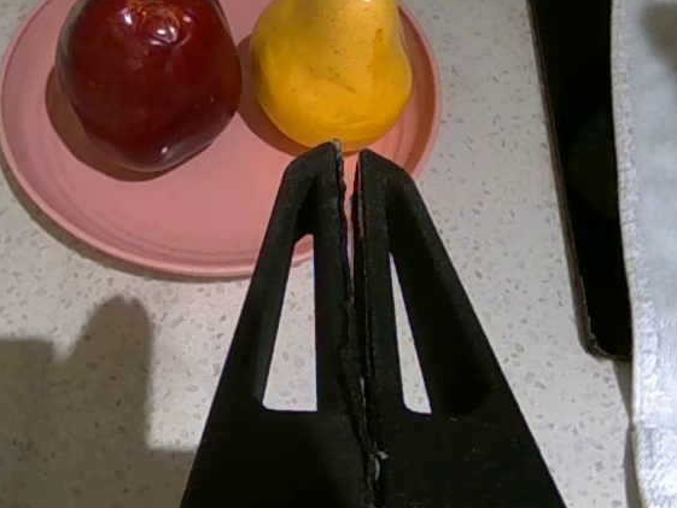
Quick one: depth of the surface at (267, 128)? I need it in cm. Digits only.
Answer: 35.4
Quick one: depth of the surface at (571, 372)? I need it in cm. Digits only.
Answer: 32.9
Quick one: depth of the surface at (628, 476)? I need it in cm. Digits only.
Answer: 31.1
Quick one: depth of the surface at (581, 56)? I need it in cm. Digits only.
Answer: 41.3
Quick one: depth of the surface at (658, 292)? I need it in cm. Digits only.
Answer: 34.0
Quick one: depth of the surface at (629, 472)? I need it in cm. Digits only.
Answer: 31.2
